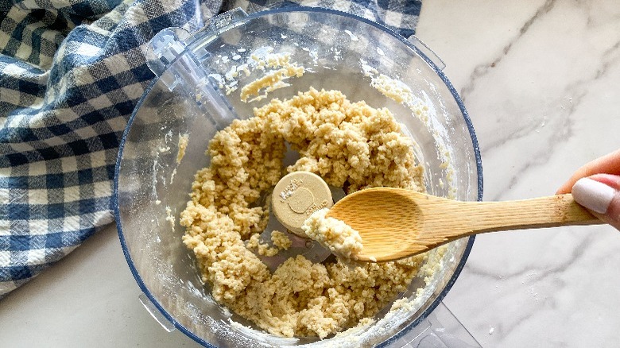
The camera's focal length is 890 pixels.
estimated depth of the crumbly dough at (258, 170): 59.0 cm.
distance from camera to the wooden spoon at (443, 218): 49.5 cm.
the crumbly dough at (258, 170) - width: 15.6 cm.
